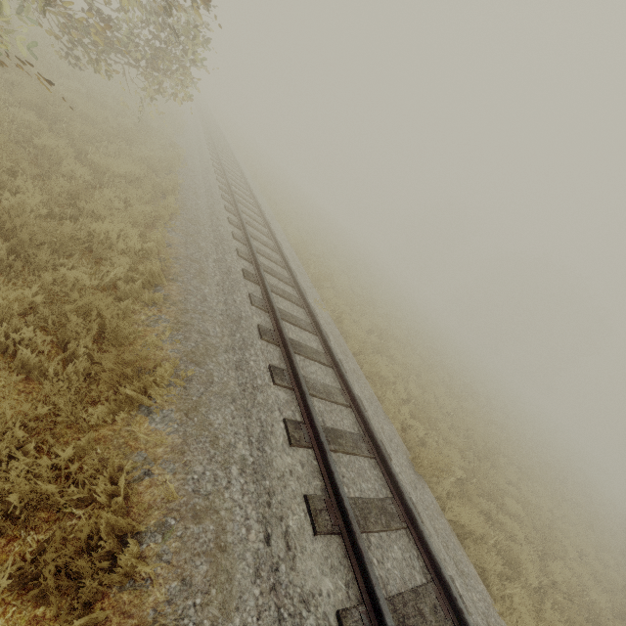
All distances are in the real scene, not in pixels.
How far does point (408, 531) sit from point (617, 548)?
1921 cm

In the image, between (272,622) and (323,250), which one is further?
(323,250)

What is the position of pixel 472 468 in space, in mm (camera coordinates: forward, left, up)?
(9297, -4750, -4605)

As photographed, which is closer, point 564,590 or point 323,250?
point 564,590

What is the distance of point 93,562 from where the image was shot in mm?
2428

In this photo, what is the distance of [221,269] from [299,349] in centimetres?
265

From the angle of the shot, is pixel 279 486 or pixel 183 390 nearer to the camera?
pixel 279 486

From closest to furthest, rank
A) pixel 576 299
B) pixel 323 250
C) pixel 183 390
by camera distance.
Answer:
pixel 183 390, pixel 323 250, pixel 576 299

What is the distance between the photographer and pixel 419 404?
10766mm

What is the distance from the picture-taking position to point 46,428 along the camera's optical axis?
124 inches

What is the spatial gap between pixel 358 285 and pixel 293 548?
16.7m

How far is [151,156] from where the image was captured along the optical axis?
983 centimetres

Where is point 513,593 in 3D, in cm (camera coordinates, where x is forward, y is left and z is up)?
(590, -377, -528)

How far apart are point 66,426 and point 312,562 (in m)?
2.93

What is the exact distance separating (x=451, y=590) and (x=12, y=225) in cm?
748

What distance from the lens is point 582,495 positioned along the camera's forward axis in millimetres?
18891

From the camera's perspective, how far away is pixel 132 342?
14.6 feet

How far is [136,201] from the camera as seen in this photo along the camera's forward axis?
7289 mm

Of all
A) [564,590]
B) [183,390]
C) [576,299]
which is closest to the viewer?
[183,390]

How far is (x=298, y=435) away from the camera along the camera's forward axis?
448 cm

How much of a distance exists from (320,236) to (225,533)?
23492 mm
